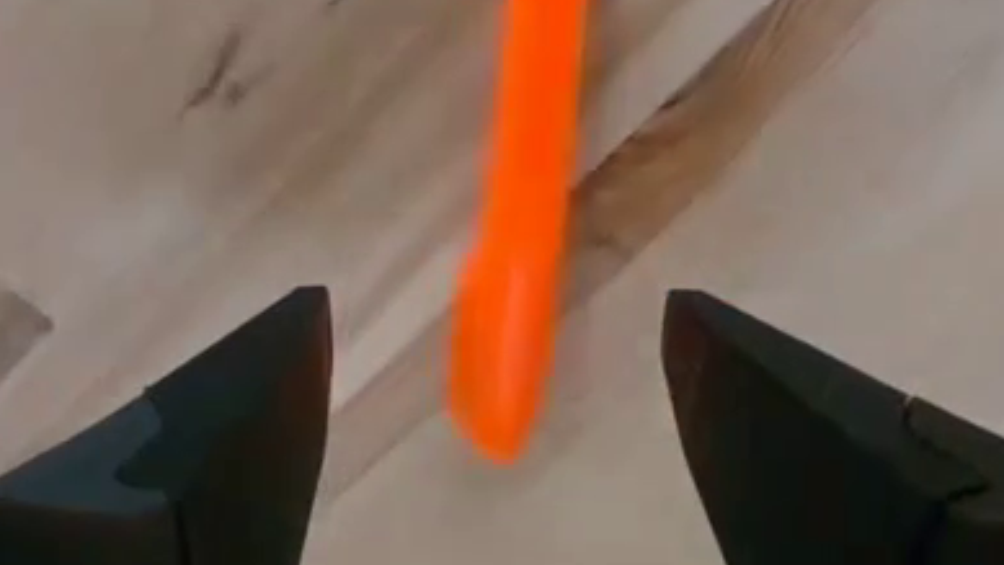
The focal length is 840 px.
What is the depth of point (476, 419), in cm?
13.3
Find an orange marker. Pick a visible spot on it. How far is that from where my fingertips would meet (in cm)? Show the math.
Where the fingertips would meet: at (514, 334), depth ~ 11.0 cm
Orange marker: at (525, 161), depth ~ 12.0 cm
Forward = object depth - fingertip depth = 12.0 - 11.0 = 1.0 cm
Right of the fingertips ~ 0.3 cm
Down from the fingertips ~ -2.3 cm
Total distance = sqrt(forward**2 + right**2 + down**2) = sqrt(1.0**2 + 0.3**2 + (-2.3)**2) = 2.5 cm
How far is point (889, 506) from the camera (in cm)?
6.4
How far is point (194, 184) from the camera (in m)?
0.13
